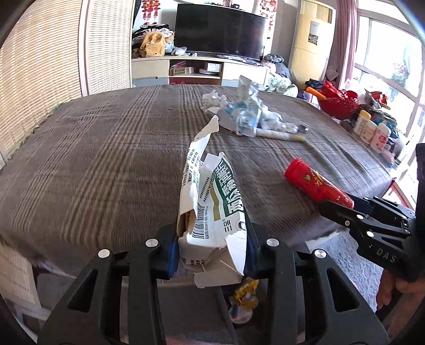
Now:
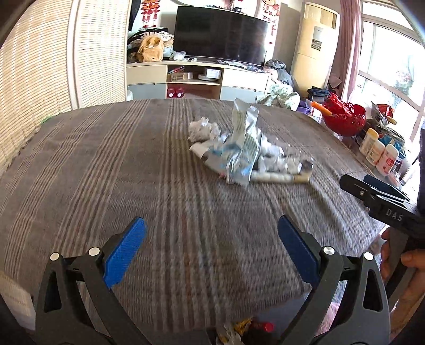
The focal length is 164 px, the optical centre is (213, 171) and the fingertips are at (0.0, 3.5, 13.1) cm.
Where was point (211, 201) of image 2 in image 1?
[225, 145]
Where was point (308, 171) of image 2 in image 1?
[303, 134]
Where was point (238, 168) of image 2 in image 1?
[246, 122]
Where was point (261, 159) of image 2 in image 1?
[263, 120]
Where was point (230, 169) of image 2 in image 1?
[239, 123]
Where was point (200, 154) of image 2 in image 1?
[214, 112]
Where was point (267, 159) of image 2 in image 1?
[268, 121]
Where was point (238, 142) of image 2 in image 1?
[244, 102]
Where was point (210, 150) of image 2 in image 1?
[222, 109]
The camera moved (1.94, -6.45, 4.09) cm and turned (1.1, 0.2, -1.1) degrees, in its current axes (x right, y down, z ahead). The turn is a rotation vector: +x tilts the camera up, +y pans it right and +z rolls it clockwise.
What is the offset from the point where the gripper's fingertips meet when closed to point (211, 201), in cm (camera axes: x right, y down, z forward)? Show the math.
Same point in image 1: (225, 145)
Lens distortion: small
With the camera's turn undone = (225, 145) rotated by (-1.1, -0.2, 1.1) degrees = (225, 148)
Parallax in y = 148 - 201 = -53 px
Pixels from centre = 148 - 171 = -23 px
Depth = (focal length × move down - pixels from centre × move ahead) / parallax = (164 × (-6.45) - (-23) × 4.09) / (-53) = (-1057.8 - (-94.07)) / (-53) = -963.73 / (-53) = 18.2 cm
Right of the camera = (x - centre x) × depth / focal length = (211 - 213) × 18.2 / 164 = -0.2 cm
Down from the camera = (y - centre y) × depth / focal length = (201 - 171) × 18.2 / 164 = 3.3 cm
Offset = (right, down, depth) - fingertips = (-0.2, 3.3, 18.2) - (0.0, 3.5, 13.1) = (-0.2, -0.2, 5.1) cm
Between the fingers? no
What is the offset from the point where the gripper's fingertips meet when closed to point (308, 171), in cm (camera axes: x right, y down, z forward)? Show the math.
Same point in image 1: (303, 134)
Lens distortion: too large to triangulate
Depth by eye ≈ 23.6 cm
Right of the camera ≈ 15.6 cm
Down from the camera ≈ 0.1 cm
Offset = (right, down, depth) - fingertips = (15.6, 0.1, 23.6) - (0.0, 3.5, 13.1) = (15.6, -3.4, 10.5) cm
Between the fingers? no
